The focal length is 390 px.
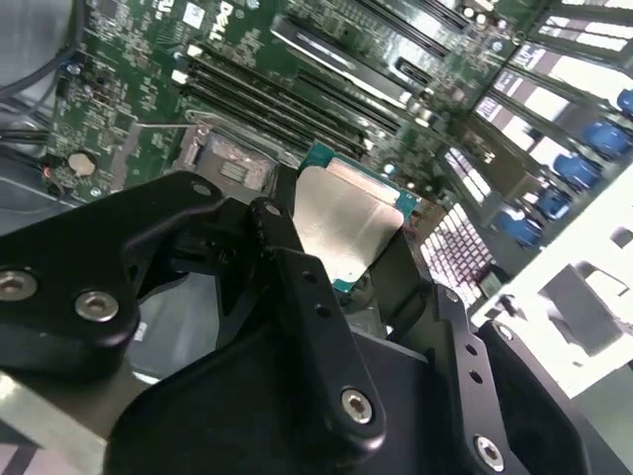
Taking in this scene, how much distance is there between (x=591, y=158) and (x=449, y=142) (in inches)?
4.99

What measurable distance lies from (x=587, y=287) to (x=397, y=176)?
177 millimetres

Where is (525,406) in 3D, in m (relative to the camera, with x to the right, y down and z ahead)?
(0.051, 0.042, 0.094)

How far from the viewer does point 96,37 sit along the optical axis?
0.900 feet

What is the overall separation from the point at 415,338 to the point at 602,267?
40.1 centimetres

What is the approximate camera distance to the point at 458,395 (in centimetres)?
7.6

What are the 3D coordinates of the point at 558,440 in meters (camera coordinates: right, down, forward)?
(0.053, 0.045, 0.085)

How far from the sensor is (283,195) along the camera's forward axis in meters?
0.127

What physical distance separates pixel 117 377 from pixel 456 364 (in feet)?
0.218

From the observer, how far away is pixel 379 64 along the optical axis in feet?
0.938

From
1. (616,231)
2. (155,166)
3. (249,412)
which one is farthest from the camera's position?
(616,231)

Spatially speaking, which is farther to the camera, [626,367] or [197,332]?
[626,367]

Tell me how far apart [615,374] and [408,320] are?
7.114 feet

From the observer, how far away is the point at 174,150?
322 mm

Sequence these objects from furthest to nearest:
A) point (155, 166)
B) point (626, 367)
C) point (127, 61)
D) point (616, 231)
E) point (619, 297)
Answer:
point (626, 367) > point (619, 297) > point (616, 231) > point (155, 166) > point (127, 61)

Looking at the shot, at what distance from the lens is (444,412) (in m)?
0.075

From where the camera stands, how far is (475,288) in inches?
9.24

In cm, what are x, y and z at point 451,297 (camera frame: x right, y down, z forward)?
(4.1, 1.8, 11.7)

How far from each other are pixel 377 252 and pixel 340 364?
89mm

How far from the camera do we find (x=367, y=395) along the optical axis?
64 millimetres

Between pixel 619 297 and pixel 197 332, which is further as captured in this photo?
pixel 619 297

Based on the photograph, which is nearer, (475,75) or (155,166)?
(475,75)

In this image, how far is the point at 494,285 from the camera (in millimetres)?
217
